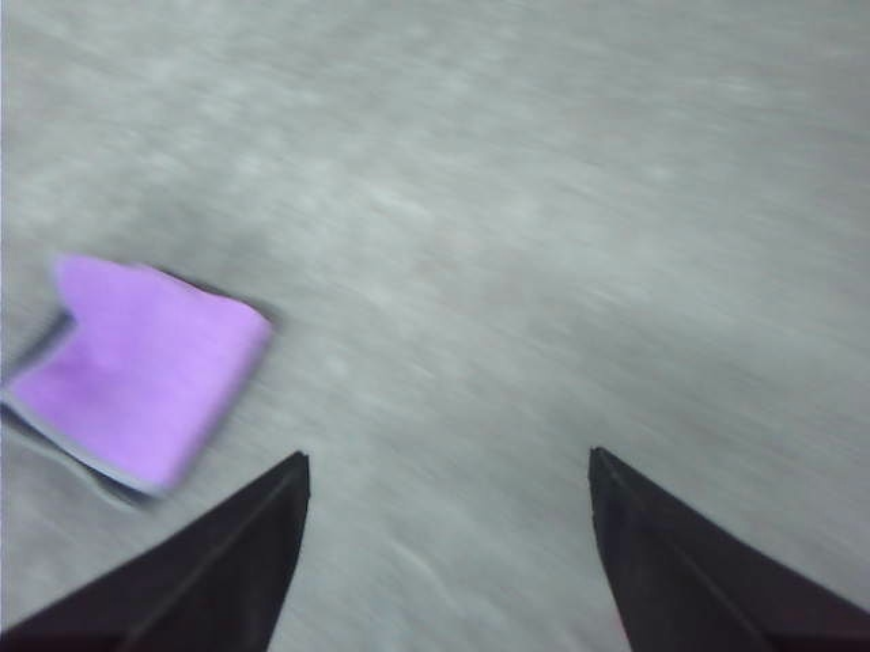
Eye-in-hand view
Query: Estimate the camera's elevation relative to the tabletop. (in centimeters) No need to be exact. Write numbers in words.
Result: thirty-two centimetres
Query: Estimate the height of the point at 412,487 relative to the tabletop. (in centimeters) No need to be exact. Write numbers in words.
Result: zero centimetres
